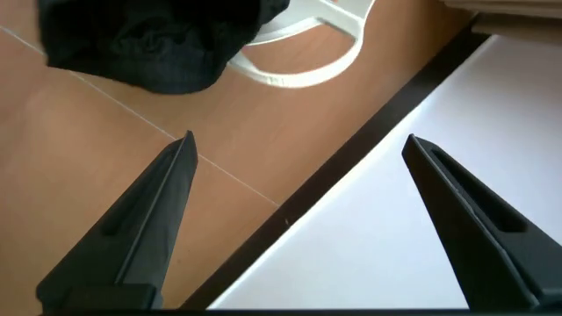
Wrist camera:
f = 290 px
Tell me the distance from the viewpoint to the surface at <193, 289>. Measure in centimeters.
About 91.0 cm.
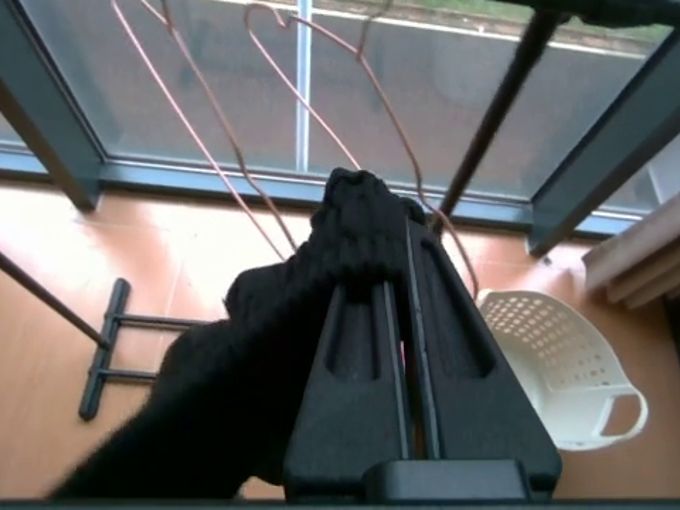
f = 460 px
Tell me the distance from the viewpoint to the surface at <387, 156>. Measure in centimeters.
About 139.9 cm.
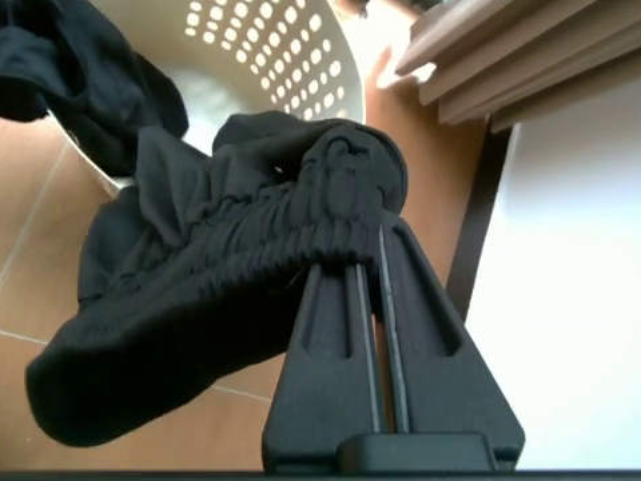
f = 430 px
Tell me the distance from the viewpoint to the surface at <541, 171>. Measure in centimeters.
About 86.2 cm.
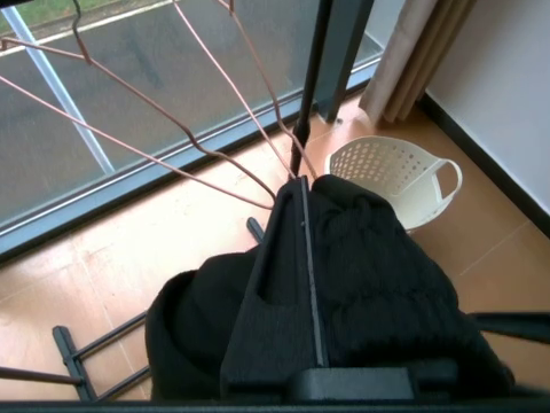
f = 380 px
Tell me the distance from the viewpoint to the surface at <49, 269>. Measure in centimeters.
About 129.9 cm.
